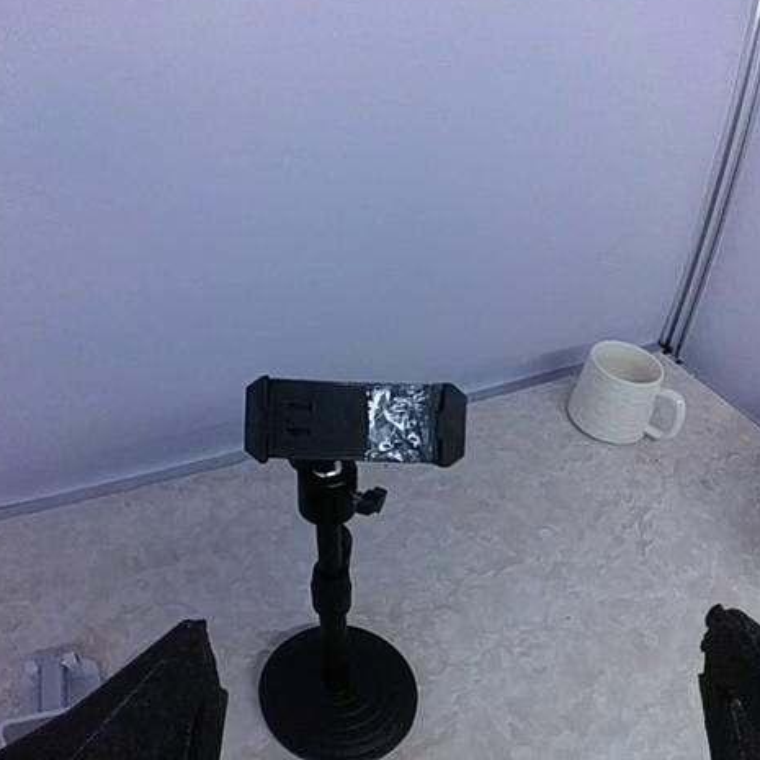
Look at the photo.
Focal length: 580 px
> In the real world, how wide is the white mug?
~5.1 inches
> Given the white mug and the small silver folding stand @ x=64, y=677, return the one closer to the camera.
the small silver folding stand
